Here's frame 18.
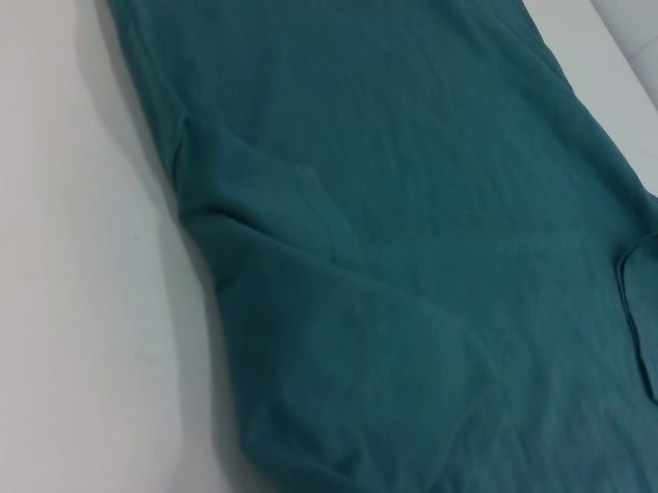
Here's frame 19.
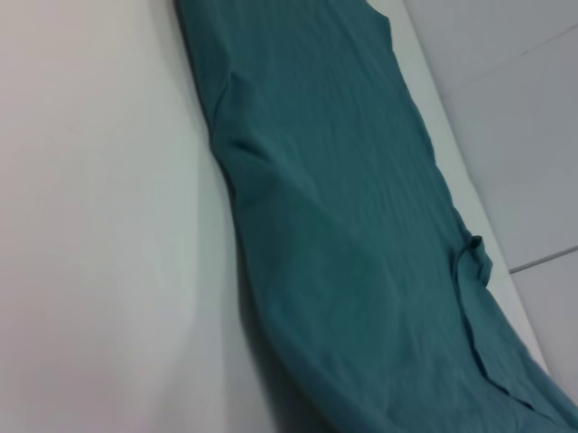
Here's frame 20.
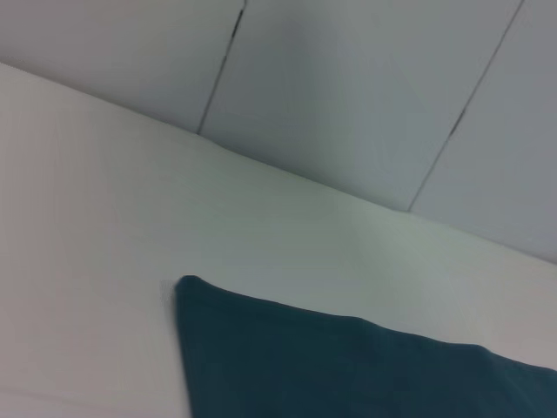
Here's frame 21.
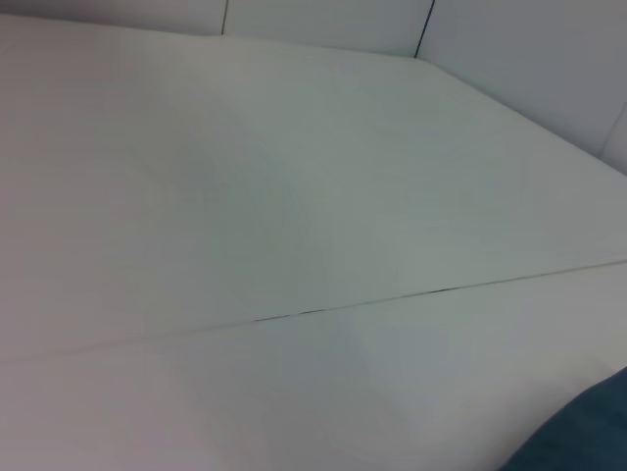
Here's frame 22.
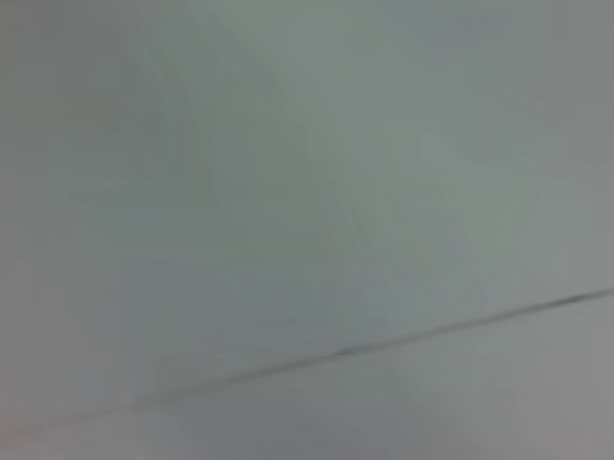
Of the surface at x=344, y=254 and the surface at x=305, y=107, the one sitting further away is the surface at x=305, y=107.
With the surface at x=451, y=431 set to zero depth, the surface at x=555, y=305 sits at 78 millimetres.
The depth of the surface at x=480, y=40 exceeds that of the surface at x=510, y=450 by 301 millimetres.
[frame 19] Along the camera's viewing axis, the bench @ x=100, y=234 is 197 millimetres out.
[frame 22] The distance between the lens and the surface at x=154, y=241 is 400 millimetres.
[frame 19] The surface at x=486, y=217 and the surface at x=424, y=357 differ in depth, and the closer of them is the surface at x=424, y=357.
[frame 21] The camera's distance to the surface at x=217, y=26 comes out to 840 millimetres.
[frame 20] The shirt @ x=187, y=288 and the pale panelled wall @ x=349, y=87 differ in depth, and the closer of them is the shirt.
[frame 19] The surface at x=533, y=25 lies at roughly 1023 millimetres from the camera.
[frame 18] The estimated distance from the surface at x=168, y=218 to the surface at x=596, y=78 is 660 millimetres.
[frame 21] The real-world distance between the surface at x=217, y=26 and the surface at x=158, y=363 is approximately 655 millimetres.
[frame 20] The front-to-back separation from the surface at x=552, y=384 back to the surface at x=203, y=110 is 277 millimetres.
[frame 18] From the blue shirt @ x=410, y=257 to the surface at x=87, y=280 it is 172 millimetres.
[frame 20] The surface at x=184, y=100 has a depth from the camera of 802 millimetres.
